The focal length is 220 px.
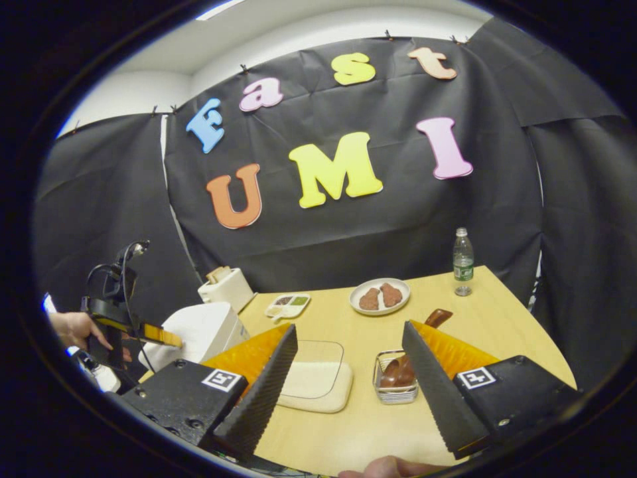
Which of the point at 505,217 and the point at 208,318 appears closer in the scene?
the point at 208,318

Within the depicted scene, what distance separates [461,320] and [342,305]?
390 millimetres

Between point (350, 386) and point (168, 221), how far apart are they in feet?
3.715

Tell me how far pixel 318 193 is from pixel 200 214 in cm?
62.0

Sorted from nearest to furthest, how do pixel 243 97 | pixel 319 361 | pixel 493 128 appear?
pixel 319 361
pixel 493 128
pixel 243 97

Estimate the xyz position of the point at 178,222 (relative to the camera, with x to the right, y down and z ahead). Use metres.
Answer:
(-0.762, -0.102, 0.964)

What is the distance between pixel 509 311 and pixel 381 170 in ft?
2.379

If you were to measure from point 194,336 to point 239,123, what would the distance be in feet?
3.383

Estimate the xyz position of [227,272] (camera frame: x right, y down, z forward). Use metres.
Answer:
(-0.390, 0.156, 0.837)

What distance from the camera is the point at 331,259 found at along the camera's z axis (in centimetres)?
90.0

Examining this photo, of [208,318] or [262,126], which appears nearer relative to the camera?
[208,318]

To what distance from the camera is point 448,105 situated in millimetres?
619

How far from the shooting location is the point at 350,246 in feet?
2.840

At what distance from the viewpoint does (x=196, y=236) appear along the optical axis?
97.6 cm

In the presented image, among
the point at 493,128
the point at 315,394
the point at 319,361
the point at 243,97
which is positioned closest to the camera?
the point at 315,394

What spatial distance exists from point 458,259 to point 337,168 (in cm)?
60.8

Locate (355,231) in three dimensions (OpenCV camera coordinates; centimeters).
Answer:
(15.0, -3.5, 84.9)

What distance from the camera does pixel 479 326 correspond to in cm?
36.2

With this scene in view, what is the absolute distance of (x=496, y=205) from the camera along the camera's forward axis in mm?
652

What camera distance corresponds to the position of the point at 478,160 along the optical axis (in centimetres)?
63.9

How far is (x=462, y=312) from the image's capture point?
1.444ft

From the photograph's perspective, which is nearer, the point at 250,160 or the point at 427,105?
the point at 427,105

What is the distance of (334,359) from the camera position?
1.420 feet
